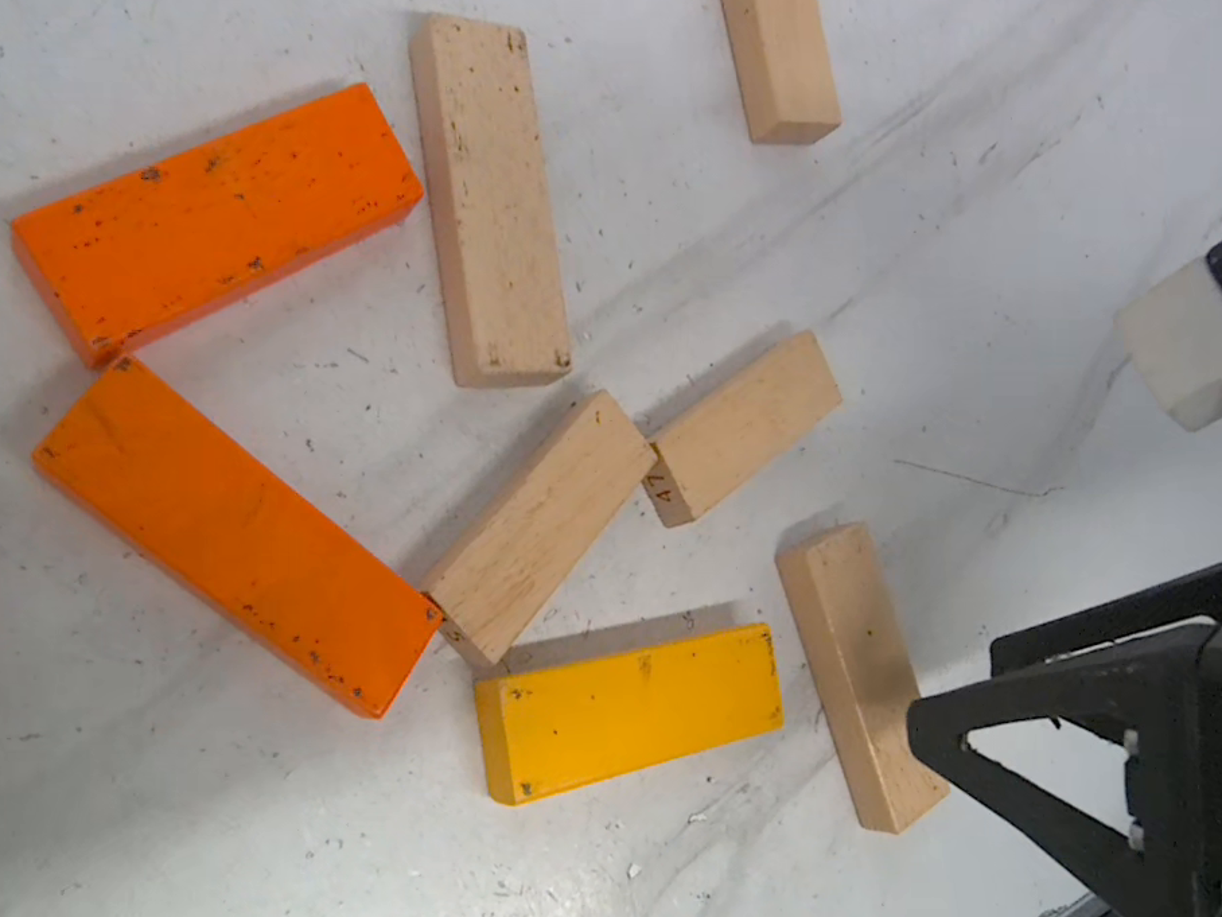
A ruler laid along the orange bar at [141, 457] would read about 3.5 inches.
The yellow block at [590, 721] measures 1.1 inches across.
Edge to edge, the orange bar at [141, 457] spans 1.1 inches.
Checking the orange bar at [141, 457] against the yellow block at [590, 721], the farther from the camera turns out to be the yellow block.
